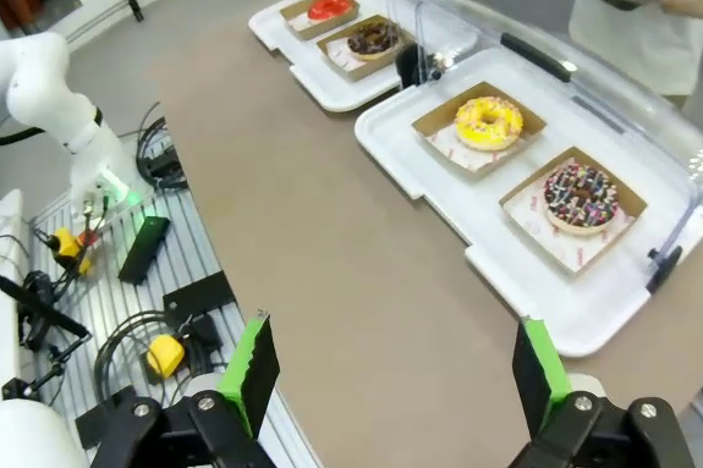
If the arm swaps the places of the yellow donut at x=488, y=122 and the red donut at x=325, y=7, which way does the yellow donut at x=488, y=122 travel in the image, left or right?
left
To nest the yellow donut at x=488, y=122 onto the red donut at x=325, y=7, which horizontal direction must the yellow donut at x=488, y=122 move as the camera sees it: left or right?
left
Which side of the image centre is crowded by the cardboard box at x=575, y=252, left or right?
right
